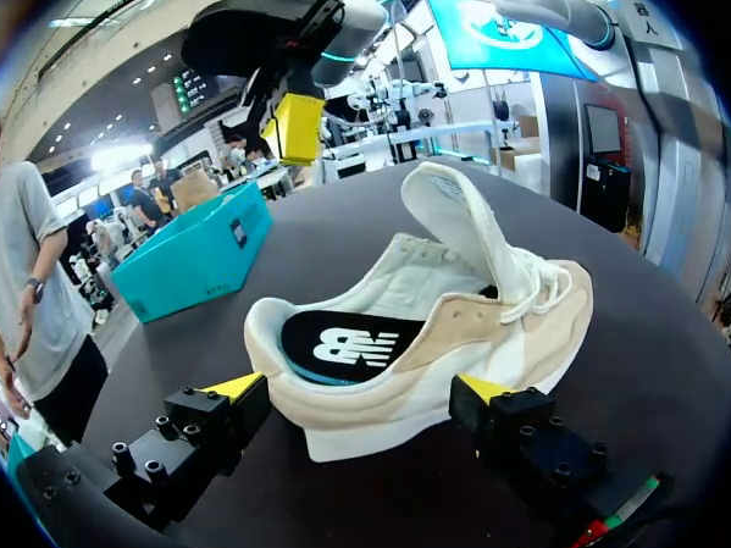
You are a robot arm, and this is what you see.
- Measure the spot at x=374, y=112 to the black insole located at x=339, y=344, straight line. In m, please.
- Going straight from the spot at x=374, y=112 to the black insole located at x=339, y=344 covers 2.72 metres.
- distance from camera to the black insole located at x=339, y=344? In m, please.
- The black insole located at x=339, y=344 is at a depth of 0.15 metres.
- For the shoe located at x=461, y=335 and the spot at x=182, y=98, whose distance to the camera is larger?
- When the shoe located at x=461, y=335 and the spot at x=182, y=98 are compared by camera distance, the farther is the spot at x=182, y=98.
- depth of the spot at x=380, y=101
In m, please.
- From the viewpoint of this photo, the spot at x=380, y=101 is 2.14 metres away.
